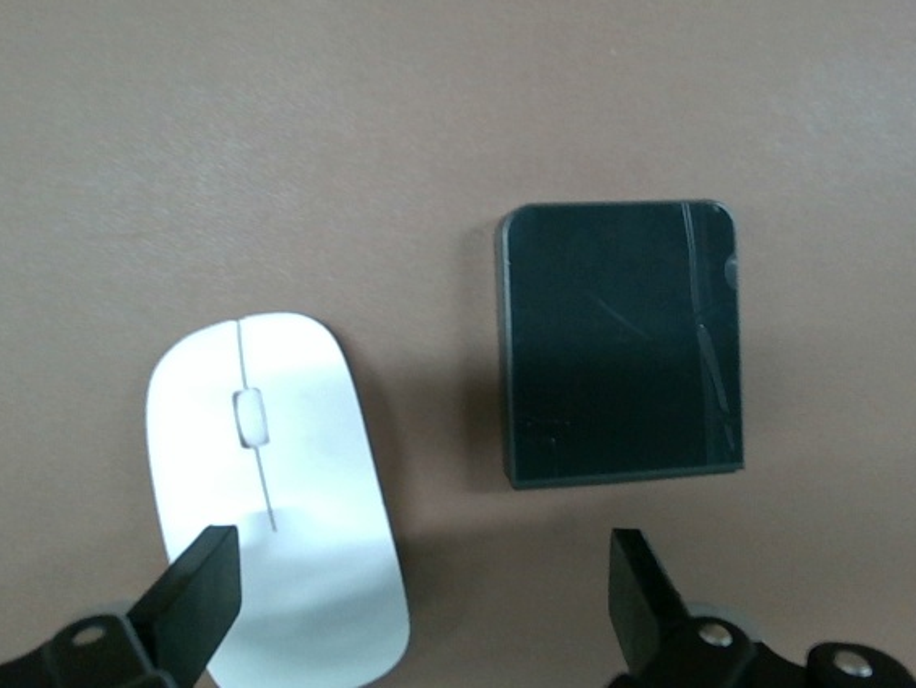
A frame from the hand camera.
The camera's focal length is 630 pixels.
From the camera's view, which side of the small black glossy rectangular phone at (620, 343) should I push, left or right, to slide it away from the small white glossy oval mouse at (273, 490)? left
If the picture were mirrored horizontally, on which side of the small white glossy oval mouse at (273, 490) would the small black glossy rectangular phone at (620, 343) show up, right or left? left
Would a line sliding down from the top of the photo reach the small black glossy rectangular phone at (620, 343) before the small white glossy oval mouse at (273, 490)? yes
